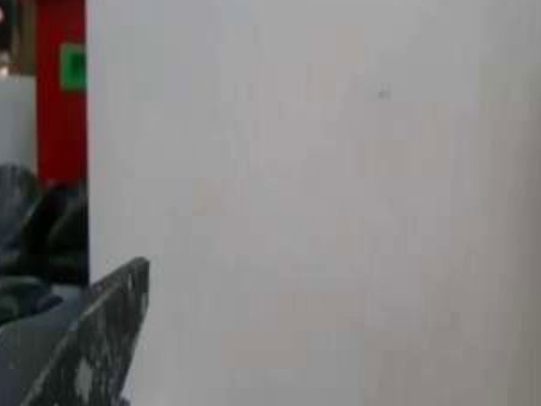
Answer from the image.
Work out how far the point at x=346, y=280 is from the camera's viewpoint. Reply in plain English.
It's roughly 49.4 cm from the lens.

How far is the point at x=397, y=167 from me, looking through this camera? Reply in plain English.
The depth is 47.4 cm.

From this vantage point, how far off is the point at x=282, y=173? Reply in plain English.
The camera is 50.6 cm from the point at x=282, y=173.

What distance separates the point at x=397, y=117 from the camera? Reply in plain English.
It's 47.1 cm away.

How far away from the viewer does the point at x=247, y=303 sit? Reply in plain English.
It's roughly 52.4 cm from the lens.

